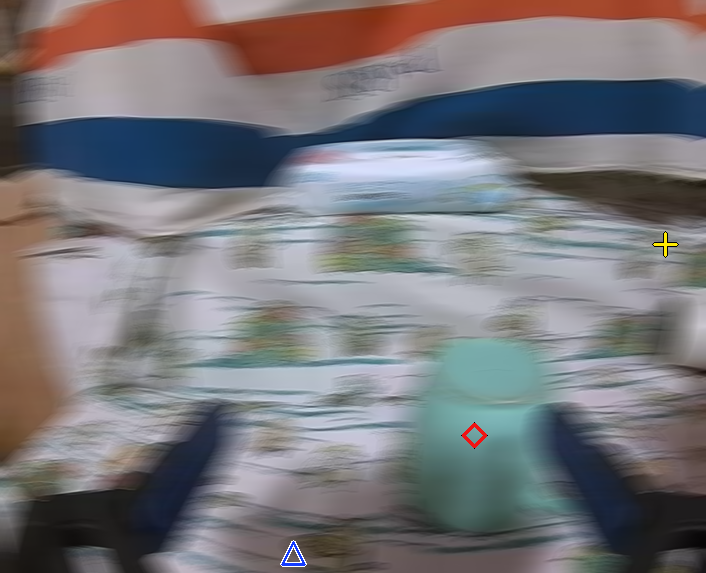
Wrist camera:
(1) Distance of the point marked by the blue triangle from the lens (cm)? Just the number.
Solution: 15.9
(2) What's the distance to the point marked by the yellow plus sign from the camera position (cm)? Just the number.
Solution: 29.4
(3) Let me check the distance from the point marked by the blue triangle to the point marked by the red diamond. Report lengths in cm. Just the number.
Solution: 12.0
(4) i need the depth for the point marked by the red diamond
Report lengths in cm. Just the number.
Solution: 15.0
